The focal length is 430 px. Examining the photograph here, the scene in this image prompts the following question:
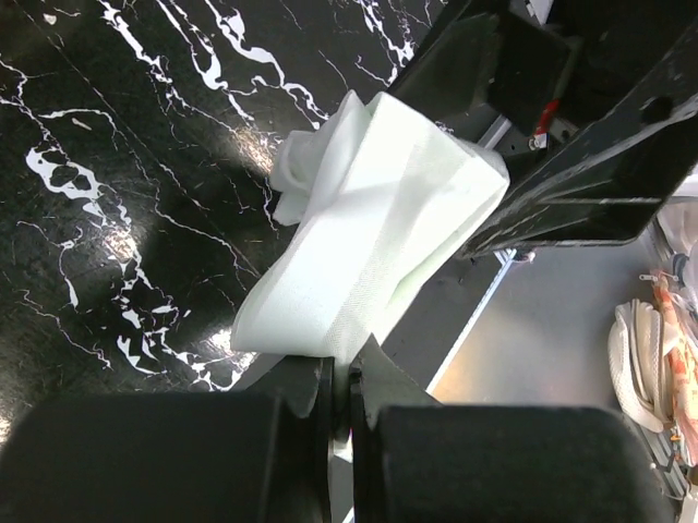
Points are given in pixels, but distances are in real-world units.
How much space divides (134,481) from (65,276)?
0.931ft

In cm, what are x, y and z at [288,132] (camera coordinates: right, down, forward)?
(-5.2, -11.1, 35.3)

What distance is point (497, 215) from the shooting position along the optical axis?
160 millimetres

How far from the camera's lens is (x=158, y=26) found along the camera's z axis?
297 millimetres

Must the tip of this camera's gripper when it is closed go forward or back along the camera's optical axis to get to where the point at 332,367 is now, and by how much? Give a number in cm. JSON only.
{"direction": "back", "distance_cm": 5.5}

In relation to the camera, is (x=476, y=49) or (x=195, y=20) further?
(x=195, y=20)

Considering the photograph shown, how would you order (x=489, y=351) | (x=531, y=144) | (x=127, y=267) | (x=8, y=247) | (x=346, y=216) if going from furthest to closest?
(x=531, y=144), (x=489, y=351), (x=127, y=267), (x=8, y=247), (x=346, y=216)

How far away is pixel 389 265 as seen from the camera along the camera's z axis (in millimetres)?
113

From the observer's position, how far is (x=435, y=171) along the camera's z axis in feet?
0.432

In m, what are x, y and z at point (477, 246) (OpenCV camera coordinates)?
(0.050, -0.008, 0.170)

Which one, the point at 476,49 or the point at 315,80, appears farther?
the point at 315,80

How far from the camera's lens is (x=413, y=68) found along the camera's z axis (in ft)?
0.686

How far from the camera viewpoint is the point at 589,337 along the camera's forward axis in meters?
0.621

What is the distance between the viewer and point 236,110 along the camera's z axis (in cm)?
32.8

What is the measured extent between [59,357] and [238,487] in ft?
0.952

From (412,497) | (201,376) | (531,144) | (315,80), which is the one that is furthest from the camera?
(531,144)

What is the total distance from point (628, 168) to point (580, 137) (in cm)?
3.6

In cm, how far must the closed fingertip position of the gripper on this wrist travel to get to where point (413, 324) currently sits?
28.4

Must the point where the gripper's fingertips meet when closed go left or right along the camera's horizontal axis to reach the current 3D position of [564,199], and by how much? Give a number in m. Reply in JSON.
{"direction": "right", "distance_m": 0.085}

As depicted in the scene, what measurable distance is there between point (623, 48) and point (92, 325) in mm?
318

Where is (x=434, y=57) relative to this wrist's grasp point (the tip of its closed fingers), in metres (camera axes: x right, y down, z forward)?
(0.043, -0.122, 0.058)

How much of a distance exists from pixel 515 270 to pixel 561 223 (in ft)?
1.186

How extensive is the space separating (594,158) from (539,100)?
0.080 metres

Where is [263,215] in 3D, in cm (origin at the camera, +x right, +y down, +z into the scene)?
(-6.9, -4.0, 33.9)

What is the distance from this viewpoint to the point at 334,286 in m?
0.103

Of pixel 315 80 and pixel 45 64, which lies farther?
pixel 315 80

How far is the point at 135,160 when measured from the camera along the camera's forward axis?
0.287 meters
